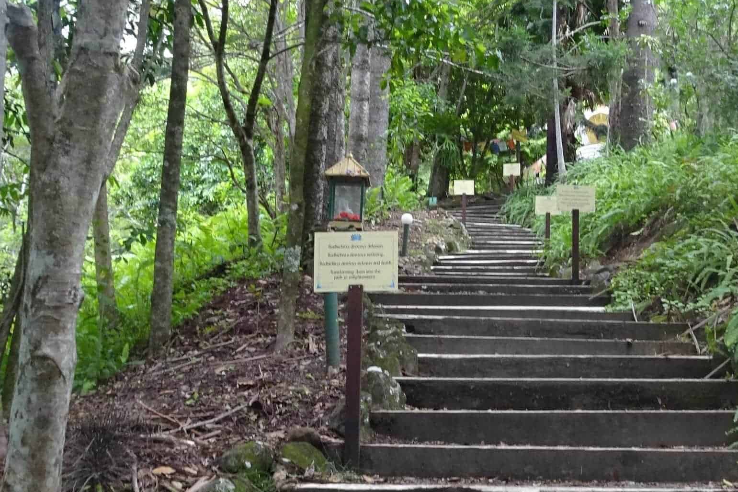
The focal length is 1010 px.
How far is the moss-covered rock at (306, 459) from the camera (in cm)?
460.9
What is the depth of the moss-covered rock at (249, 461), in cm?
430.1
